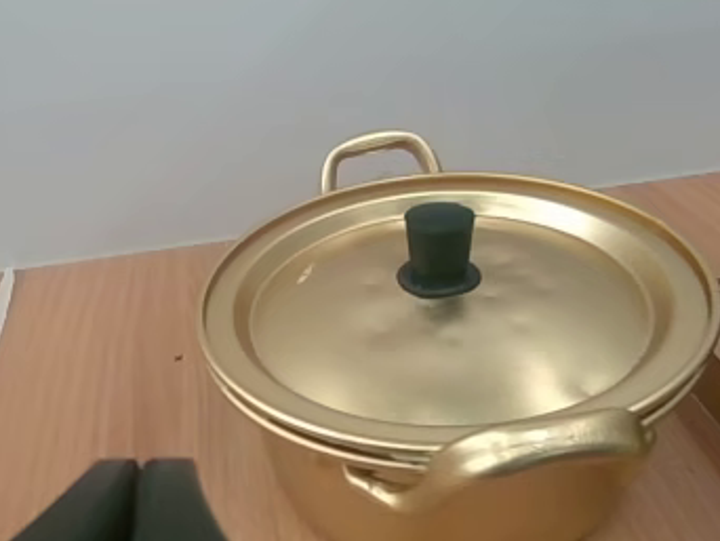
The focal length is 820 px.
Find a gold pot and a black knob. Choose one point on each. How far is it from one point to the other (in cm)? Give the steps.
Gold pot: at (460, 369), depth ≈ 24.6 cm
Black knob: at (441, 228), depth ≈ 25.9 cm
Difference across the image ≈ 4.4 cm
Depth difference = 25.9 - 24.6 = 1.3 cm
Total distance = √(difference across the image² + depth difference²) = √(4.4² + 1.3²) = 4.6 cm
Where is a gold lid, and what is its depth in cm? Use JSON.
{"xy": [590, 312], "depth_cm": 25.9}
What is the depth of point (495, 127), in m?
0.469
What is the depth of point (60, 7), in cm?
42.3
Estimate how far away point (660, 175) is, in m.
0.487
